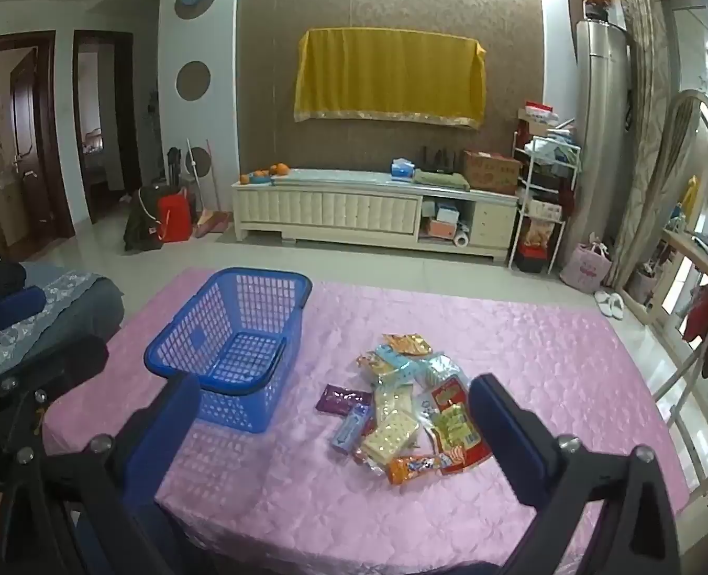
- viewer distance to the surface at (585, 327) (m): 0.63
- real distance the surface at (492, 186) to the surface at (496, 115) (m): 0.53
- the surface at (101, 109) distance from viewpoint (m): 2.54
- the surface at (493, 261) / the surface at (225, 239) distance (m): 1.74
- the surface at (427, 477) ↔ the surface at (585, 327) distance (m): 0.56
- estimated depth of the surface at (427, 477) (m): 0.36
- the surface at (492, 186) depth (m): 1.70
